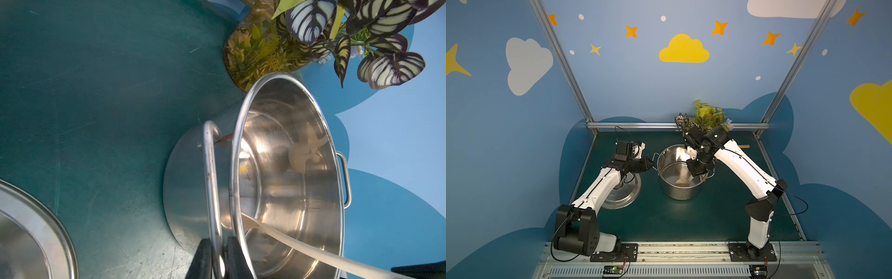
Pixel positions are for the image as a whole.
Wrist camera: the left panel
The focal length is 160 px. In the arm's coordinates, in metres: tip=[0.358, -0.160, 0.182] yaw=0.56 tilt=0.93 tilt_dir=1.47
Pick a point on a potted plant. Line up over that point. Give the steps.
Potted plant: at (265, 48)
Going straight down, the gripper lands at: (221, 234)
Gap right in the picture ≈ 0.168 m
Gap up in the picture ≈ 0.271 m
Picture right, in the arm's axes = (cos(yaw), sin(yaw)) = (cos(0.56), sin(0.56)) = (0.847, 0.531)
Picture up, in the arm's axes = (-sin(yaw), cos(yaw)) = (-0.531, 0.847)
Move = gap right × picture right + gap up × picture up = 0.168 × (0.847, 0.531) + 0.271 × (-0.531, 0.847) = (-0.002, 0.319) m
Goal = tip + move = (0.358, -0.160) + (-0.002, 0.319) = (0.356, 0.159) m
Distance to move = √((-0.002)² + 0.319²) = 0.319 m
Already lined up (within 0.02 m)? 0.319 ≥ 0.02, so no
